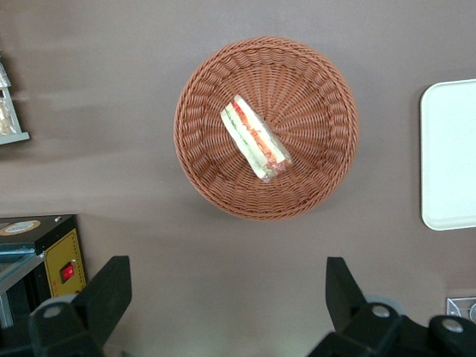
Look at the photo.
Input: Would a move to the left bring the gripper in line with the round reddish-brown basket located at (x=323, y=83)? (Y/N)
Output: N.
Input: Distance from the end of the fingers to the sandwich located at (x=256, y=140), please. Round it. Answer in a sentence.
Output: The sandwich located at (x=256, y=140) sits 13 in from the gripper's fingertips.
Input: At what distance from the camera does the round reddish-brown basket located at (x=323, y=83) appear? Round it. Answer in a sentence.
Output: The round reddish-brown basket located at (x=323, y=83) sits 21 in from the camera.
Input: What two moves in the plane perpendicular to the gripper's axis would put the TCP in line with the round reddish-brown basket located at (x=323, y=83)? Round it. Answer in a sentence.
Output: In the gripper's frame, pointing the fingers straight at the round reddish-brown basket located at (x=323, y=83) calls for a shift of 5 in right and 4 in up.
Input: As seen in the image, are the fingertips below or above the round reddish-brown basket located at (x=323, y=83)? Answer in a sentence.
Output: The fingertips appear below the round reddish-brown basket located at (x=323, y=83) in the image.
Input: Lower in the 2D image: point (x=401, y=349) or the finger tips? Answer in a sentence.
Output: Point (x=401, y=349) is lower in the 2D image.
